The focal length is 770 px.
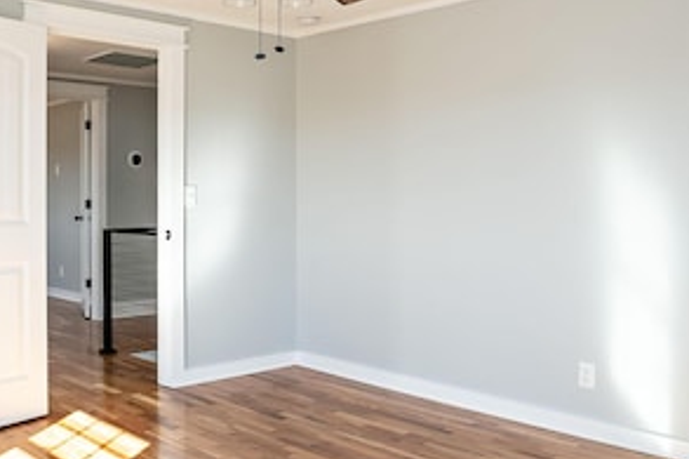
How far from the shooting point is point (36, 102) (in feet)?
12.9

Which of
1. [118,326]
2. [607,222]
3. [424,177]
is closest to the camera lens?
[607,222]

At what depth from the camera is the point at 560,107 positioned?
3985mm

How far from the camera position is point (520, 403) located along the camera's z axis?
4.25 m

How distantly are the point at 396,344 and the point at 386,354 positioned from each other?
11 cm

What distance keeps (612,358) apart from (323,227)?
2058 millimetres

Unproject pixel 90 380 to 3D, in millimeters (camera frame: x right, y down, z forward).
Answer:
(-1628, 951, 4929)

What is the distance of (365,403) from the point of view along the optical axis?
4.53 metres

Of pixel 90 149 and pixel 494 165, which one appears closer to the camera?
pixel 494 165

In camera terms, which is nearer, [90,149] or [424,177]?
[424,177]

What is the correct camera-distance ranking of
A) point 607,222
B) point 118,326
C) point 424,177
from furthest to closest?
point 118,326, point 424,177, point 607,222

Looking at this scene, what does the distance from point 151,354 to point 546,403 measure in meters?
2.91

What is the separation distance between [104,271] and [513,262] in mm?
3203

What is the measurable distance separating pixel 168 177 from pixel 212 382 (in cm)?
131

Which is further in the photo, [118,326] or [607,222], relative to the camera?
[118,326]

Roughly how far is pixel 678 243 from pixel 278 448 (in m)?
2.07

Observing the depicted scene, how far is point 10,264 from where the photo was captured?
390cm

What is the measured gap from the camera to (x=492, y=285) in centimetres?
434

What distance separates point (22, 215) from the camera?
3.93 meters

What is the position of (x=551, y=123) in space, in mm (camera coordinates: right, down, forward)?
(1057, -554, 4025)

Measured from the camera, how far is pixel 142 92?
7.52 metres

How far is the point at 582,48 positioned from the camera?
389cm

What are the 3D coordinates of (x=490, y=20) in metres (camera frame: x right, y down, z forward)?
(0.80, -1.16, 4.23)
